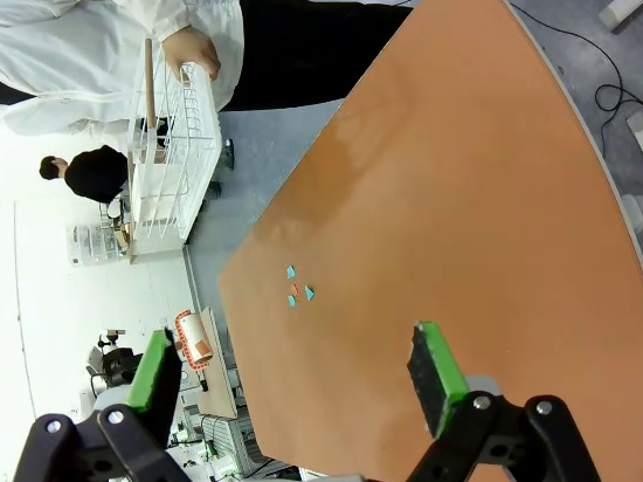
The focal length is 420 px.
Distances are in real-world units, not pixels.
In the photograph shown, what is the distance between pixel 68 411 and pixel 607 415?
3.61 metres

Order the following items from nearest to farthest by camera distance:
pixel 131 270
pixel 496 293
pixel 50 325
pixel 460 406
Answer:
1. pixel 460 406
2. pixel 496 293
3. pixel 50 325
4. pixel 131 270

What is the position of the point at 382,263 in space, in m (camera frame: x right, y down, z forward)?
(0.086, 0.032, 0.590)

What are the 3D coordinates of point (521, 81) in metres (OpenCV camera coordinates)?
(0.194, -0.152, 0.356)

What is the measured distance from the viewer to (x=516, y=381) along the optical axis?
39.5 cm

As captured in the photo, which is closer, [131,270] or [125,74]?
[125,74]

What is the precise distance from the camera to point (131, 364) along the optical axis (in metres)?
0.88

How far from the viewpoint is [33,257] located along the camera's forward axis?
3166mm

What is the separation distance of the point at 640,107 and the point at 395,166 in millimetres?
795

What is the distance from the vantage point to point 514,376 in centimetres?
39.7

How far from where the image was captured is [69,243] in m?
3.39

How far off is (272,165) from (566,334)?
2380mm

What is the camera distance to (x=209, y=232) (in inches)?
155.56

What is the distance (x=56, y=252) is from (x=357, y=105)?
364.9 centimetres

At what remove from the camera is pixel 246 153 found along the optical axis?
2961 mm

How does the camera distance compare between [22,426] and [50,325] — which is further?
[50,325]

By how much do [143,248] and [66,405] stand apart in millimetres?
1606

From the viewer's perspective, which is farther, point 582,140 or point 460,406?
point 582,140

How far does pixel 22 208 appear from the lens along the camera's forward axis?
10.771ft

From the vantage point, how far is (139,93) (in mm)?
750

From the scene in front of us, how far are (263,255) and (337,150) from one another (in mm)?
418

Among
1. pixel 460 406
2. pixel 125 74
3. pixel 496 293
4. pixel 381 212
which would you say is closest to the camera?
pixel 460 406

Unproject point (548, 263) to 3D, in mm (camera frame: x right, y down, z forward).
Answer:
(213, 22, 357)
